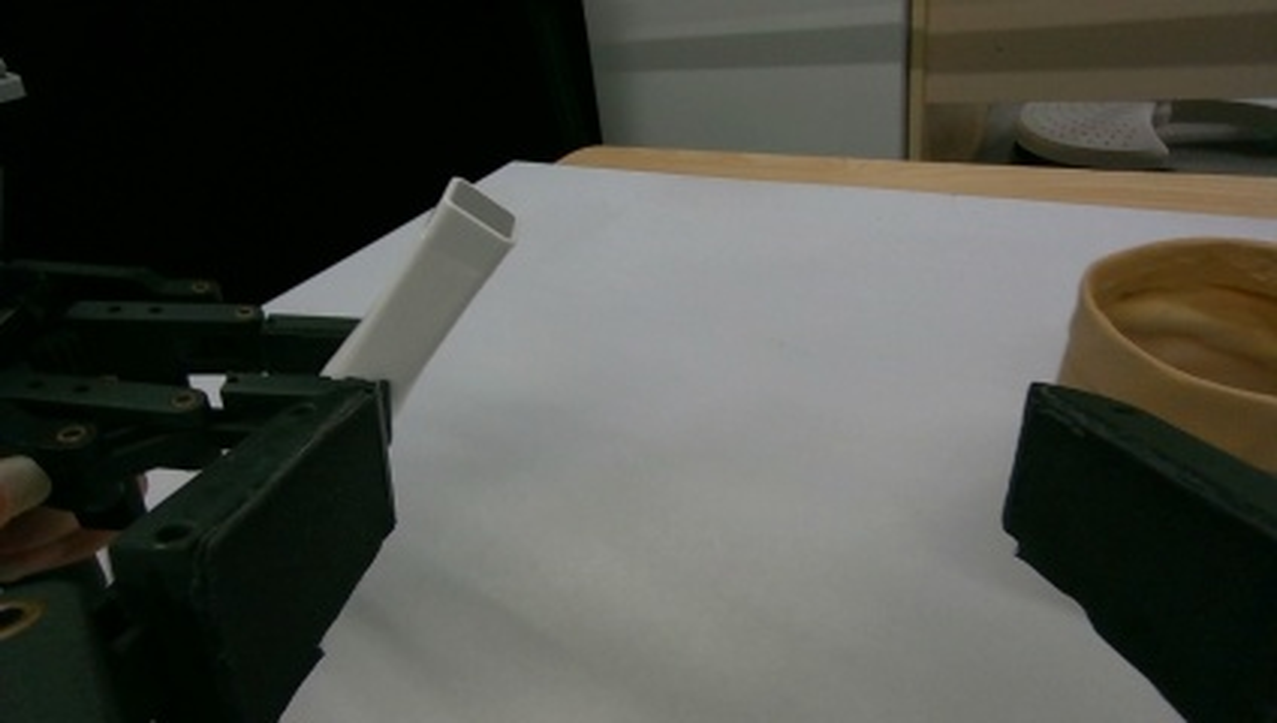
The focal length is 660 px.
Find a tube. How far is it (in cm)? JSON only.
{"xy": [429, 284], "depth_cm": 16.1}
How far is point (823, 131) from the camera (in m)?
1.484
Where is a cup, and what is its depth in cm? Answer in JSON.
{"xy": [1191, 329], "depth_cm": 19.3}
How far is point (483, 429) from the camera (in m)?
0.312
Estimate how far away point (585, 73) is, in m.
1.536
